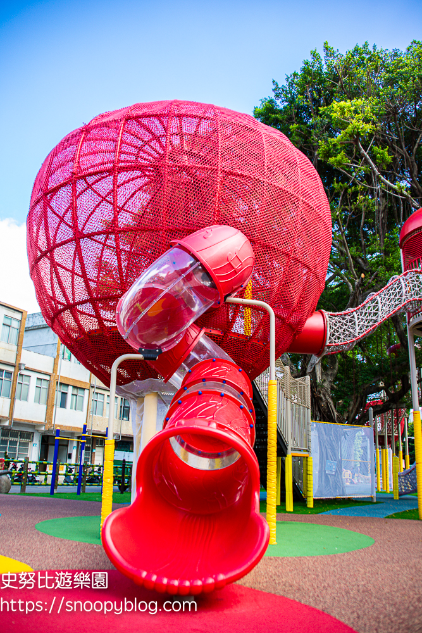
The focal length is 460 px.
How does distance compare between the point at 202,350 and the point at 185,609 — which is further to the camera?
the point at 202,350

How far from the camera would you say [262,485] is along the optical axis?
1606 cm

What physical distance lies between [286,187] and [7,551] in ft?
16.4

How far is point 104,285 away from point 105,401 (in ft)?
101

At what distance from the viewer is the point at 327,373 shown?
60.9ft

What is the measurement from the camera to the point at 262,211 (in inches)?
202

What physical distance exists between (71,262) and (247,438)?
9.72 feet

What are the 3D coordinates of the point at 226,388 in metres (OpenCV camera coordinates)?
(0.15, 0.70, 4.41)

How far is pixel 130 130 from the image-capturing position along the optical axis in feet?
17.5

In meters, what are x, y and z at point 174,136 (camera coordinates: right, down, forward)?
(-0.41, -2.04, 5.19)

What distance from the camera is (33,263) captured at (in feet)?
19.1

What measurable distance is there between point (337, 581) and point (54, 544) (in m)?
3.10

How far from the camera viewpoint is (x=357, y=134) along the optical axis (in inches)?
605

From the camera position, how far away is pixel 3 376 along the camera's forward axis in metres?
26.8

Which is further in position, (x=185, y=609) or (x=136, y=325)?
(x=136, y=325)

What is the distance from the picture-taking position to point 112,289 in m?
5.21

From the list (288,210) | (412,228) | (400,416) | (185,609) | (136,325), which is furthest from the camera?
(400,416)

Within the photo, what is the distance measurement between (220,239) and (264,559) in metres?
3.26

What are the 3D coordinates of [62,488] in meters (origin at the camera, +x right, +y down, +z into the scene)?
(-5.92, 6.90, 18.33)

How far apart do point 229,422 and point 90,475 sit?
71.2 ft

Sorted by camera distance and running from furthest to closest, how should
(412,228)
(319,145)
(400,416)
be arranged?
(400,416)
(319,145)
(412,228)

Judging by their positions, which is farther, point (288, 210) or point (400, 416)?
point (400, 416)

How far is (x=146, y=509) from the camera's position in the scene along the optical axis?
4.02 metres
